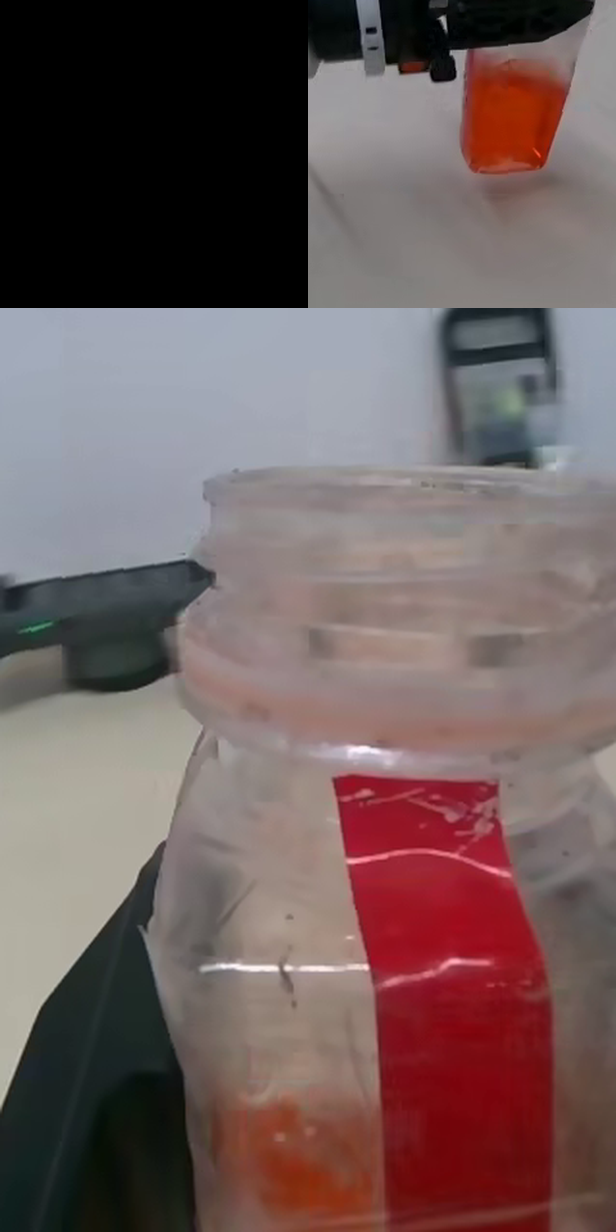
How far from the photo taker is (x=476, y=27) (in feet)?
0.816

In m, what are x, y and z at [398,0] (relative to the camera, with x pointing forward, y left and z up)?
(0.247, 0.031, 0.075)

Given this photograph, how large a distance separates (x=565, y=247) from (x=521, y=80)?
103 millimetres

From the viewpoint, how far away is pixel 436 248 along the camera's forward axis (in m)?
0.304

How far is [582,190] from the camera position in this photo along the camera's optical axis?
0.344 metres

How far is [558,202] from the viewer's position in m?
0.336

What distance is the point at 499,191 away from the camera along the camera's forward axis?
34.4 cm

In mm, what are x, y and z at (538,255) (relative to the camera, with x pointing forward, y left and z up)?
(299, -45, -60)

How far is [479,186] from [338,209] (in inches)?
3.82

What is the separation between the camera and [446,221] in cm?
32.3

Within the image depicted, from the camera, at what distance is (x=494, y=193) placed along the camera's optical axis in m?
0.344

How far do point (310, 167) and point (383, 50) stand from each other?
0.492 feet

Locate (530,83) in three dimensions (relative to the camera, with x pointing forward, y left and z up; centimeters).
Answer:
(28.7, -3.8, 3.9)

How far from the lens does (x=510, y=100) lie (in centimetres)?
29.4

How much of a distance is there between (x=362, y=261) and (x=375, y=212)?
0.141 feet

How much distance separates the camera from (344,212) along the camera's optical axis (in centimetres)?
33.1
